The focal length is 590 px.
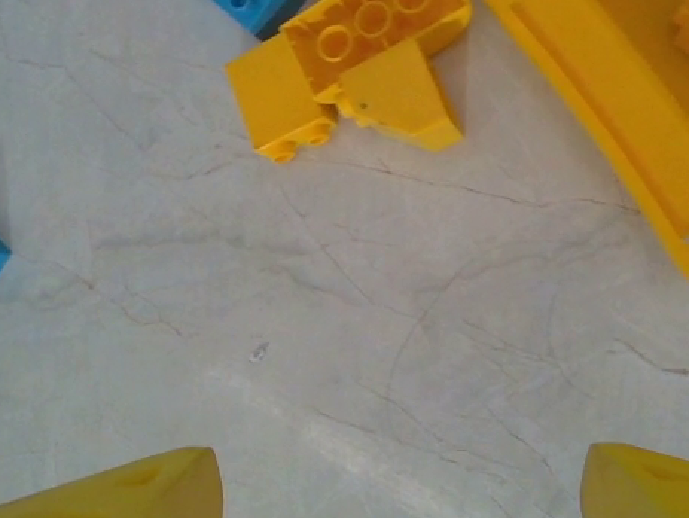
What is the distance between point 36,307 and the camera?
0.939 feet

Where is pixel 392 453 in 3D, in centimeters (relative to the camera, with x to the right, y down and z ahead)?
(1.9, 7.5, 22.5)

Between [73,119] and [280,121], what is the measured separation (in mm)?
115

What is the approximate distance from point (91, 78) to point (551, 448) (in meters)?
0.253

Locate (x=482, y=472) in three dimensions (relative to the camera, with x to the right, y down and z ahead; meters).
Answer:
(0.051, 0.079, 0.212)

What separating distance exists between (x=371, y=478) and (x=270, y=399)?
0.170 ft

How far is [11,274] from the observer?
0.291 m

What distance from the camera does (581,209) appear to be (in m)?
0.201

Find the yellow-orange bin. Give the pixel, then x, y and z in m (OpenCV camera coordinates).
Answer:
(621, 119), at (0.082, -0.041, 0.166)

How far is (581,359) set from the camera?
20.1cm

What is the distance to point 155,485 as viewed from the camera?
7.8 centimetres

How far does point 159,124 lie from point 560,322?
0.187 meters

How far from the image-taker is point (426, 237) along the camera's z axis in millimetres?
220

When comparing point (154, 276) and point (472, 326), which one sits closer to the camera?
point (472, 326)

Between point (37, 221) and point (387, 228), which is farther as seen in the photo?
point (37, 221)

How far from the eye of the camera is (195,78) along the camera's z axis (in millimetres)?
256

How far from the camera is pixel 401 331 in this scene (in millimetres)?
224

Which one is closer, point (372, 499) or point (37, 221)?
point (372, 499)
